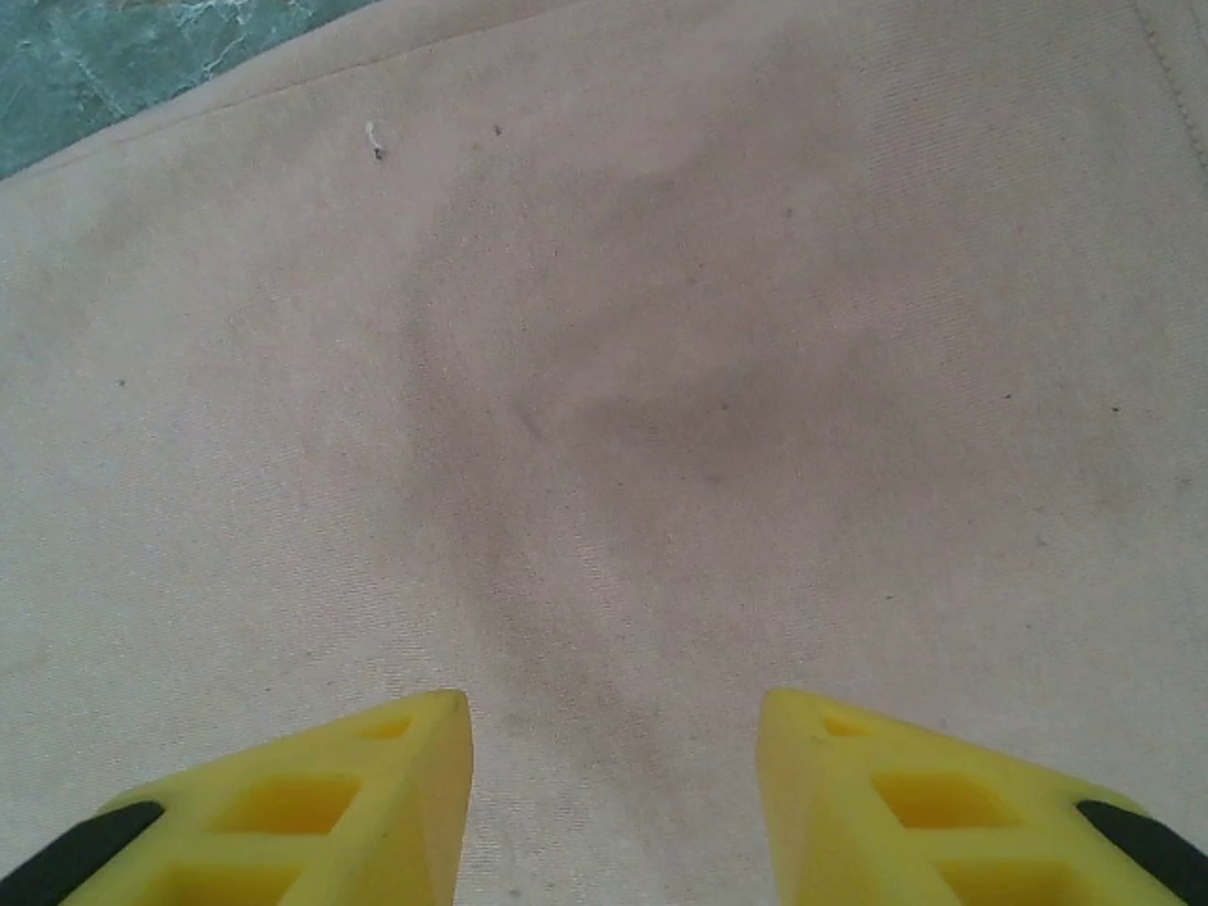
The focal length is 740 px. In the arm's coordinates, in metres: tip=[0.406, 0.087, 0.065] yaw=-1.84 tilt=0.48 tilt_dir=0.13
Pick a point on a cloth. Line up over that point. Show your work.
Cloth: at (737, 348)
Spot straight below the gripper: (662, 630)
Offset right in the picture ≈ 0.014 m
Offset up in the picture ≈ 0.053 m
Picture right, in the arm's axes = (cos(yaw), sin(yaw)) = (cos(-1.84), sin(-1.84)) = (-0.266, -0.964)
Picture up, in the arm's axes = (-sin(yaw), cos(yaw)) = (0.964, -0.266)
Move = offset right * picture right + offset up * picture up = 0.014 * (-0.266, -0.964) + 0.053 * (0.964, -0.266) = (0.047, -0.028) m
Target = tip + move = (0.406, 0.087) + (0.047, -0.028) = (0.453, 0.059) m
Distance to move = sqrt(0.047^2 + (-0.028)^2) = 0.055 m
Lined up to begin with (within 0.02 m)? 0.055 >= 0.02, so no
